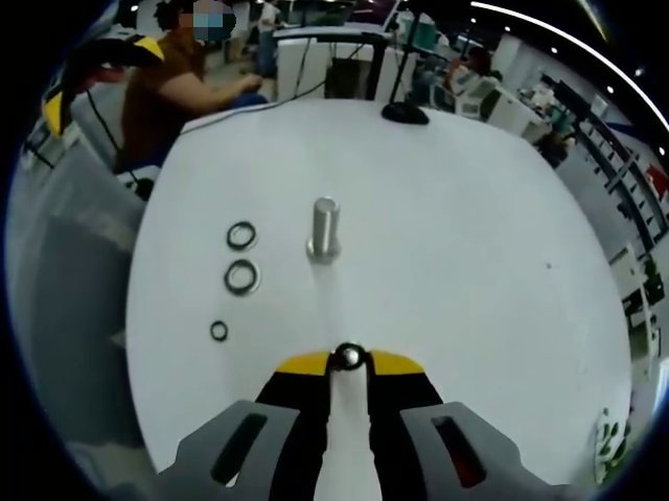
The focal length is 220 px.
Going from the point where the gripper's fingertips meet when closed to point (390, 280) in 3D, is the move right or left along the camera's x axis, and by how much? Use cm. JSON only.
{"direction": "right", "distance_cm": 4.2}

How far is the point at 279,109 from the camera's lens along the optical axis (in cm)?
36.7

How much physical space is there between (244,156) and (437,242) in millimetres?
288

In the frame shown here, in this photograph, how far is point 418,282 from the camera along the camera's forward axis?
0.212 m

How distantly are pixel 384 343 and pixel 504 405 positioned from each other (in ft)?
0.546

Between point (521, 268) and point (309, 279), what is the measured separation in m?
0.288

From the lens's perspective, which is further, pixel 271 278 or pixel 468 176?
pixel 468 176

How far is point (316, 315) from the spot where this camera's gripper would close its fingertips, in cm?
6.5

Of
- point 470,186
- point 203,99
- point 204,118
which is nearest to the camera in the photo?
point 470,186

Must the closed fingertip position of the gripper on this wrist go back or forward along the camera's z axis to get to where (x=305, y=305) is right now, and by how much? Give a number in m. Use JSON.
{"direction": "forward", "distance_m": 0.062}

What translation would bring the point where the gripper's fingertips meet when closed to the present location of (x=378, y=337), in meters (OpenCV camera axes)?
(0.028, 0.009, 0.055)

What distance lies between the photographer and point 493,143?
452mm

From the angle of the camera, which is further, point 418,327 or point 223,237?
point 223,237

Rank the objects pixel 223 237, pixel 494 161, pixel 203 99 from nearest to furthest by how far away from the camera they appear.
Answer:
pixel 223 237
pixel 494 161
pixel 203 99

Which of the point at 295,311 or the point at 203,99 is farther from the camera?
the point at 203,99

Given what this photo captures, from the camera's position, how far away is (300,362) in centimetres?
8.9

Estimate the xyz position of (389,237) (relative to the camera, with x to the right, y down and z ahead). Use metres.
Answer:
(0.051, -0.019, 0.235)

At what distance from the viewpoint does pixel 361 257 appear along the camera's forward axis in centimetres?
21.8

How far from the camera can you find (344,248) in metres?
0.220

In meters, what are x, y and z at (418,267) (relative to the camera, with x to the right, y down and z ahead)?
(0.079, 0.013, 0.220)

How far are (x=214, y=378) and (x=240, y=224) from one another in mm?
156

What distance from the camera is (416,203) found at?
0.878ft

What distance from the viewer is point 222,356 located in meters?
0.154

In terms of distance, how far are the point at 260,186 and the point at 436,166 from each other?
272 mm

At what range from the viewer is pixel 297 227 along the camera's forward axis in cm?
22.7

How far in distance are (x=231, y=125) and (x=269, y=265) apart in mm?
313

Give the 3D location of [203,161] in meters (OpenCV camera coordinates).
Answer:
(-0.212, -0.144, 0.269)
